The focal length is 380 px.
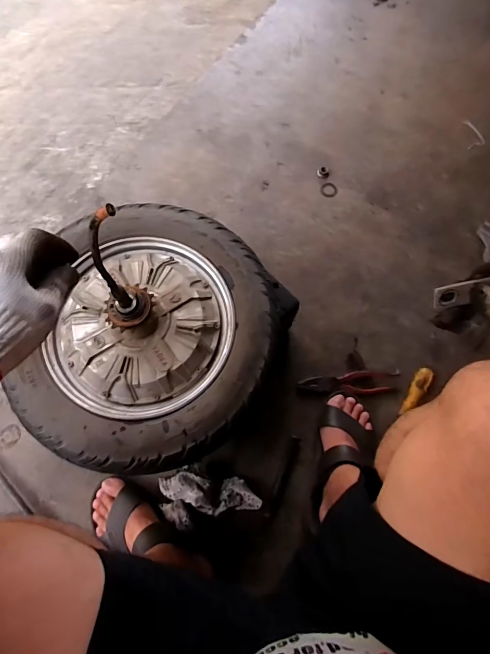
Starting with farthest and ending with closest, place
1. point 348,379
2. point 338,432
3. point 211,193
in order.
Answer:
point 211,193 → point 348,379 → point 338,432

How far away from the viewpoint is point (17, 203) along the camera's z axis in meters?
0.921

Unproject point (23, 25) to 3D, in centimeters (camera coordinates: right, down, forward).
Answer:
(-72.3, -98.5, 123.8)

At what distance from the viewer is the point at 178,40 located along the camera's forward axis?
1.109 m

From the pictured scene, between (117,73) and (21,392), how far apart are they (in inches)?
38.36

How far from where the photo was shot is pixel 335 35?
1.092 metres

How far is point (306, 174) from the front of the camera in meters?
0.912

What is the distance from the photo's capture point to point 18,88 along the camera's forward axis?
107.3 cm

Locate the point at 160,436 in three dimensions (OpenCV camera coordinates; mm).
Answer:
(-108, 140, 485)

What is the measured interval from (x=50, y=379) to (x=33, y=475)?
28.6 centimetres

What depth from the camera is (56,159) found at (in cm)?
94.3

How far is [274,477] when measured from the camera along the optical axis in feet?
2.269

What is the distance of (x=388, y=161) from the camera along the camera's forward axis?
92.1cm

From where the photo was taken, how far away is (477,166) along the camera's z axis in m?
1.003

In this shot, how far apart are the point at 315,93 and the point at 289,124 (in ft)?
0.444

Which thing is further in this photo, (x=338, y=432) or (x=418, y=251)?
(x=418, y=251)

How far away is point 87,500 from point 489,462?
657 millimetres

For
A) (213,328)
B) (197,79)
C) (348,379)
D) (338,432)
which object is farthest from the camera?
(197,79)

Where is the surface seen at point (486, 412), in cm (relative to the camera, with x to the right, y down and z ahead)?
(16.1, 5.7, 25.4)

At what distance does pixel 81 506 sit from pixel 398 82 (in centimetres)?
126.9

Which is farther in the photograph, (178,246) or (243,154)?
(243,154)

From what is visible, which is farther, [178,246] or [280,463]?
[280,463]

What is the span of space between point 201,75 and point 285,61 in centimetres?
23.9
